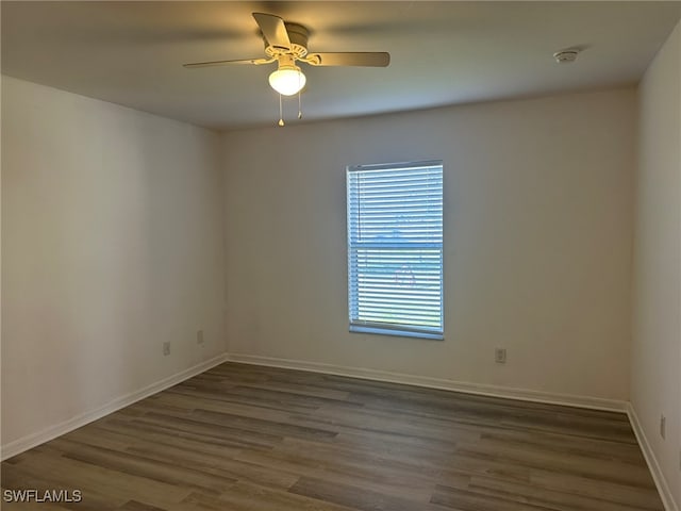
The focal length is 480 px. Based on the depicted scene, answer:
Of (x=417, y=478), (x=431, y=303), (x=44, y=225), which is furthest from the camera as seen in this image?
(x=431, y=303)

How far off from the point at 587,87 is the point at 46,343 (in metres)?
4.14

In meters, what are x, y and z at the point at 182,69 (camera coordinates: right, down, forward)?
(-0.96, -1.13, 2.90)

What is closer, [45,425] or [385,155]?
[45,425]

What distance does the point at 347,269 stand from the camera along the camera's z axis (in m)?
4.46

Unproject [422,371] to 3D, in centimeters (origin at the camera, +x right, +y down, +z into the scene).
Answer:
(73, 102, 420)

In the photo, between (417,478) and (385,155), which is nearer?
(417,478)

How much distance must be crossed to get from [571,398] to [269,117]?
3400mm

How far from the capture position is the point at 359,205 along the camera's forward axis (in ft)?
14.5

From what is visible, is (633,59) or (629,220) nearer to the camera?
(633,59)

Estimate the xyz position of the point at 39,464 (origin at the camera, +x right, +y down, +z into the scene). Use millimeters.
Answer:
(-1812, 1260, 2879)

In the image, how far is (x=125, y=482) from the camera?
8.79ft

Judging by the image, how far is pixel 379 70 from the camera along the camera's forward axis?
2.96 metres

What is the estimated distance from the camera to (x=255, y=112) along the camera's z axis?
4.00m

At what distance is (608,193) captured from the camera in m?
3.52

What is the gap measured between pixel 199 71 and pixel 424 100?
171 centimetres

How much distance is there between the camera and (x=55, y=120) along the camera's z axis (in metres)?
3.25

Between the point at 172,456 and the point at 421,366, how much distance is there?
217cm

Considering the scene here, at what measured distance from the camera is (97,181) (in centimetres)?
358

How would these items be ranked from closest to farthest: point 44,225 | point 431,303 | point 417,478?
point 417,478 → point 44,225 → point 431,303

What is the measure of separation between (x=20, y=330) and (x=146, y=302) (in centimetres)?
107

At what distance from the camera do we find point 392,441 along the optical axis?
10.3 ft

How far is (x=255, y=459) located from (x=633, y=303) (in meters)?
2.81
